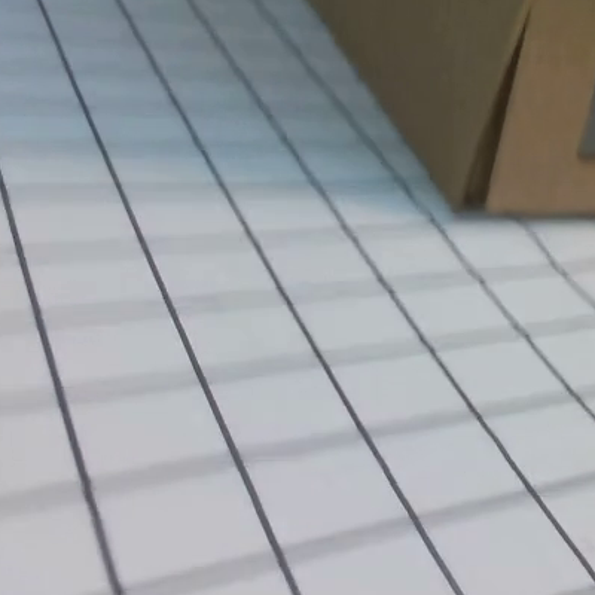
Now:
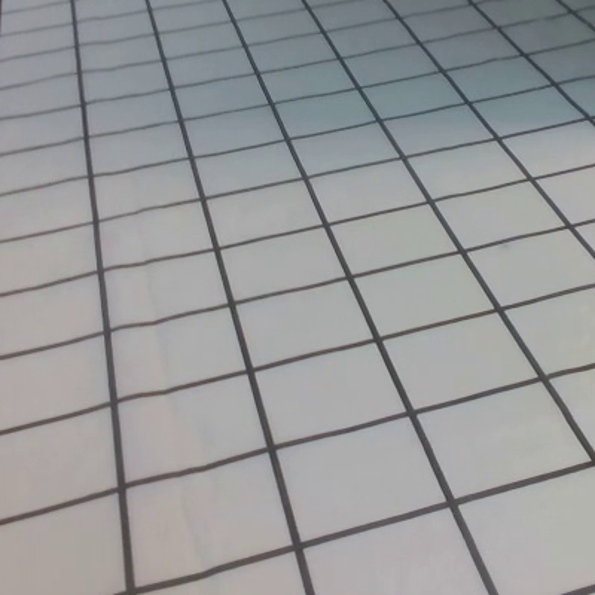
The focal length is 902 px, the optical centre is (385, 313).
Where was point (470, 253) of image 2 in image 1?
[177, 305]
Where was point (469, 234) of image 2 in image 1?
[178, 284]
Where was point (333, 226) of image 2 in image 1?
[27, 251]
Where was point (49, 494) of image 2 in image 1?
out of view
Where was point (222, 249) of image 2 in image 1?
out of view
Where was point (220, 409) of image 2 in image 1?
out of view
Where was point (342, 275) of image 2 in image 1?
[27, 308]
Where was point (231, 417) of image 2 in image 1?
out of view
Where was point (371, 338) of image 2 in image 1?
[48, 384]
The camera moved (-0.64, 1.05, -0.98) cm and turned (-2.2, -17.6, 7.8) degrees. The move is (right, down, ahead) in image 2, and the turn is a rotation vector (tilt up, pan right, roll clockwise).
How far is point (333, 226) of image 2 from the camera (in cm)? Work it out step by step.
Same point in image 1: (27, 251)
Lens distortion: small
Corrected for the turn = (27, 251) rotated by (2.2, 17.6, -7.8) degrees = (313, 249)
Parallax in y = 249 - 226 = 23 px
Pixels from centre = 249 - 313 = -64 px
Depth = (focal length * move down - pixels from centre * move ahead) / parallax = (902 * 1.05 - (-64) * (-0.98)) / 23 = (947.1 - 62.72) / 23 = 884.38 / 23 = 38.5 cm
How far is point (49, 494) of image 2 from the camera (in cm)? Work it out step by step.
Same point in image 1: out of view, so can't triangulate
Estimated depth: about 28.4 cm
